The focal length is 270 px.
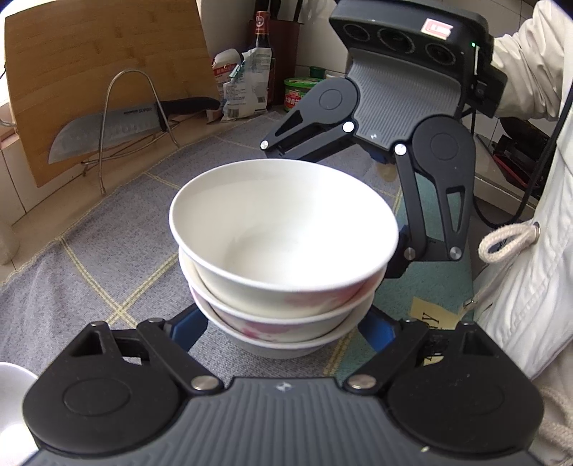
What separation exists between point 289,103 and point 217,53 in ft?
0.692

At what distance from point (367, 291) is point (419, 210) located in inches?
2.74

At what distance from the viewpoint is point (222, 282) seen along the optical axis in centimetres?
8.9

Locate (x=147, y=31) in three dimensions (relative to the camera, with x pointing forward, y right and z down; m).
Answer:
(0.275, -0.211, -0.324)

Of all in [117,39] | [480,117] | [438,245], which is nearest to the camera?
[438,245]

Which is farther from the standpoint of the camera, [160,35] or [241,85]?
[241,85]

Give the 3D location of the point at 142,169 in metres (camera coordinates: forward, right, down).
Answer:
(0.335, -0.204, -0.102)

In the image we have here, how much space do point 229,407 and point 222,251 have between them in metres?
0.113

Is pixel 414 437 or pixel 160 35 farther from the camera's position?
pixel 160 35

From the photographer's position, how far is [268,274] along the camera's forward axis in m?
0.159

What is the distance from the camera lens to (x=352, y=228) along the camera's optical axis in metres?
0.154

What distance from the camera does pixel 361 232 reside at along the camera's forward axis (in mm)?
146

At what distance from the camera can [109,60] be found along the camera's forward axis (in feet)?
0.795

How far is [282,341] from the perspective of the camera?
10.4cm

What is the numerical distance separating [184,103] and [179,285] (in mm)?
301

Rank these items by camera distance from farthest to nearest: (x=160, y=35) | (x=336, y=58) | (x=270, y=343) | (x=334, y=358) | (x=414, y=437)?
(x=336, y=58)
(x=160, y=35)
(x=334, y=358)
(x=270, y=343)
(x=414, y=437)

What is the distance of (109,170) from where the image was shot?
0.333m

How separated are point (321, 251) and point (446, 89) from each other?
5.23 inches

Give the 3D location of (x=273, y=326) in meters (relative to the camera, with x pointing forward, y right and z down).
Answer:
(0.094, -0.004, 0.031)

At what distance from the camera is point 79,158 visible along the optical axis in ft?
0.819

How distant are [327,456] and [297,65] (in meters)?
0.775

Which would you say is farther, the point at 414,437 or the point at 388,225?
the point at 388,225

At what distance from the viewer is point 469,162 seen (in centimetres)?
12.1
